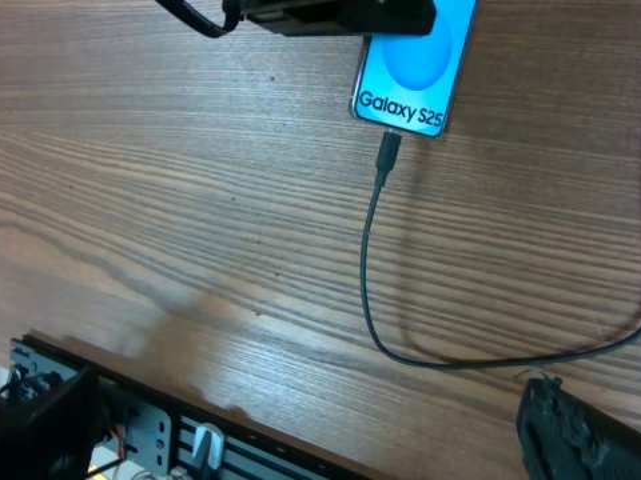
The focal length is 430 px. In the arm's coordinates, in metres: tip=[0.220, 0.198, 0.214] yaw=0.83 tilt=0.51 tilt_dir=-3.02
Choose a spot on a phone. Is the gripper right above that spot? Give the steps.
Phone: pixel (409, 64)
Where the gripper would land: (439, 257)
Offset right in the picture ≈ -0.020 m
Offset up in the picture ≈ 0.125 m
Picture right, in the arm's axes = (cos(yaw), sin(yaw)) = (cos(0.83), sin(0.83)) = (0.675, 0.738)
Picture up, in the arm's axes = (-sin(yaw), cos(yaw)) = (-0.738, 0.675)
Move = offset right · picture right + offset up · picture up = -0.020 · (0.675, 0.738) + 0.125 · (-0.738, 0.675) = (-0.106, 0.070) m
Goal = tip + move = (0.220, 0.198) + (-0.106, 0.070) = (0.114, 0.268) m
Distance to move = √((-0.106)² + 0.070²) = 0.127 m
Lined up (within 0.02 m)? 0.127 ≥ 0.02, so no
